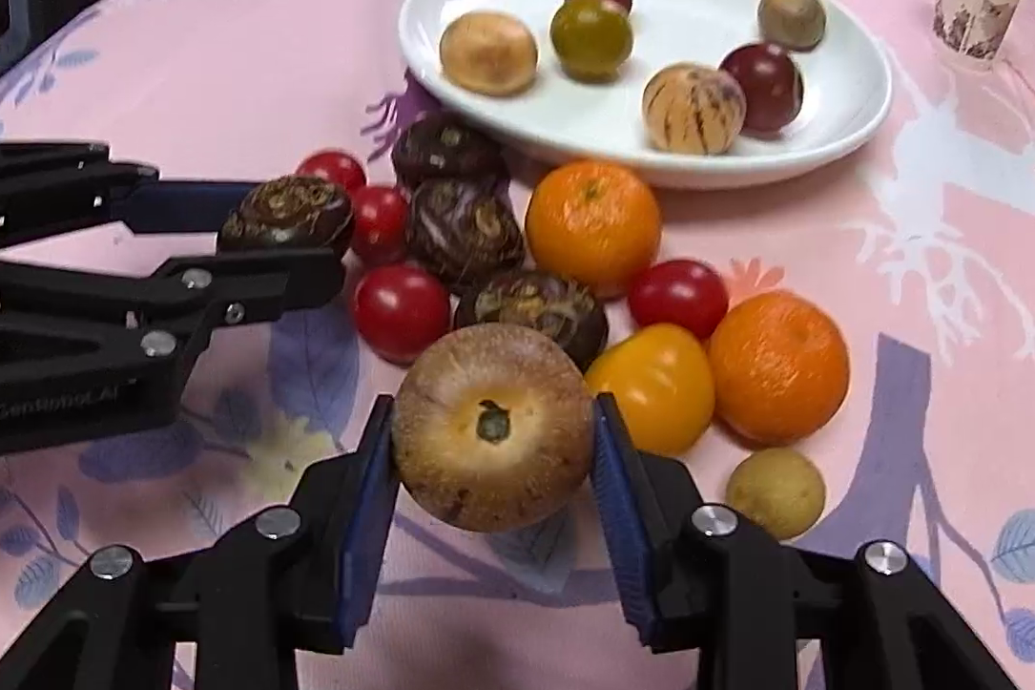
> Do you know how wide the tan round fruit at [493, 407] is?
3.8 centimetres
> How far is the tan round fruit at [493, 407] away from the brown speckled fruit at [694, 106]?
15.3 centimetres
> Of the paper cup and the tan round fruit at [493, 407], which is a longer way from the camera?
the paper cup
> What is the distance between the camera and the brown speckled fruit at [694, 106]?
20.7 centimetres
